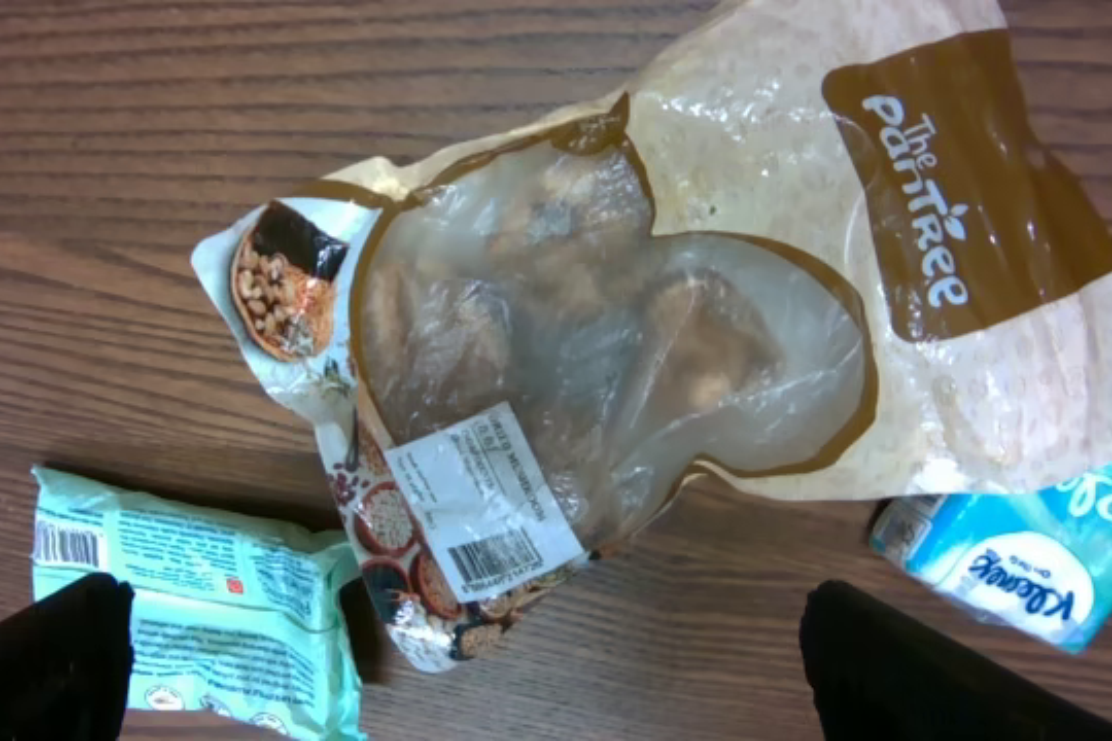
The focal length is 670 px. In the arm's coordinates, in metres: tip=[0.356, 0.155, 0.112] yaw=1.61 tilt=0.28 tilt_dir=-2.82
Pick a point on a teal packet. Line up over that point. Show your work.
Teal packet: at (235, 577)
Where the gripper would land: (509, 454)
Error right in the image ~ -0.085 m
Error up in the image ~ -0.048 m
Image right, in the arm's axes = (cos(yaw), sin(yaw)) = (cos(1.61), sin(1.61)) = (-0.039, 0.999)
Image up, in the arm's axes = (-sin(yaw), cos(yaw)) = (-0.999, -0.039)
Move = error right * image right + error up * image up = -0.085 * (-0.039, 0.999) + (-0.048) * (-0.999, -0.039) = (0.051, -0.083) m
Target = tip + move = (0.356, 0.155) + (0.051, -0.083) = (0.407, 0.072) m
Distance to move = sqrt(0.051**2 + (-0.083)**2) = 0.097 m
Lined up before the move (within 0.02 m)? 0.097 >= 0.02, so no
